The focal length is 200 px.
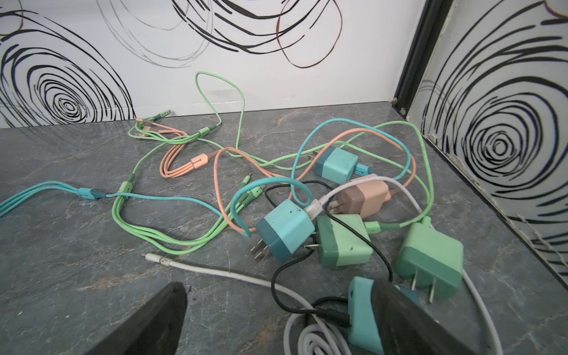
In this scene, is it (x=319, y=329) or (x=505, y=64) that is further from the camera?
(x=505, y=64)

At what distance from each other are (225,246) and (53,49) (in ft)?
1.741

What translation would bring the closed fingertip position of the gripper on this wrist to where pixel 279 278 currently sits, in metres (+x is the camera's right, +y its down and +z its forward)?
(0.003, 0.039, 0.092)

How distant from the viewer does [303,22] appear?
370 millimetres

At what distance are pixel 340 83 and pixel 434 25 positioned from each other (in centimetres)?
17.4

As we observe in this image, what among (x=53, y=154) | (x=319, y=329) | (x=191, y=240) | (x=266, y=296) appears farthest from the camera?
(x=53, y=154)

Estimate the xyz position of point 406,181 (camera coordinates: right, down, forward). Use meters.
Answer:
(0.169, 0.007, 0.261)

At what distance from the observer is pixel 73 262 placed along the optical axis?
0.209m

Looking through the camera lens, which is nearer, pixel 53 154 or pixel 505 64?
pixel 505 64

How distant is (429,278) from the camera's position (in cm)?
15.9

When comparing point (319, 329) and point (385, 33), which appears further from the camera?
point (385, 33)

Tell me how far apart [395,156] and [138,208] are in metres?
0.364

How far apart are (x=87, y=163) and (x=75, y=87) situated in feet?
0.775

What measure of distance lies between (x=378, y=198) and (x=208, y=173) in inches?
8.95

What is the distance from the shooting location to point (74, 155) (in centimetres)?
34.8

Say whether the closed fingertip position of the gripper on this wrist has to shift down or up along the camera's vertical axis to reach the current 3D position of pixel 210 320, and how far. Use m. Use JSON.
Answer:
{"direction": "down", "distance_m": 0.063}

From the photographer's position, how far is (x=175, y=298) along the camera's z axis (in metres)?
0.085

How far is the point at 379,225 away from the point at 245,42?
385 millimetres

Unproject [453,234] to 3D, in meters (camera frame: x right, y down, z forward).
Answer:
(0.182, 0.057, 0.205)

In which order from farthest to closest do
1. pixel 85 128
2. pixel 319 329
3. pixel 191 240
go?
1. pixel 85 128
2. pixel 191 240
3. pixel 319 329

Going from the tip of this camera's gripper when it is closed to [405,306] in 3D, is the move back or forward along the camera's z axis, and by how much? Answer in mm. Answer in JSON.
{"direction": "back", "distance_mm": 22}

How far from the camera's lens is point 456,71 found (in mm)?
331

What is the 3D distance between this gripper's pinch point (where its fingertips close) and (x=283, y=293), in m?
0.096

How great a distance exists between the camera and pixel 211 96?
45.0 centimetres

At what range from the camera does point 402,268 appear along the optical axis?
0.172 metres

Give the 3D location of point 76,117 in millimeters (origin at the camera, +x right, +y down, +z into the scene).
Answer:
(-483, -132, 476)

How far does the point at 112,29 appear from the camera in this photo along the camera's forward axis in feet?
1.236
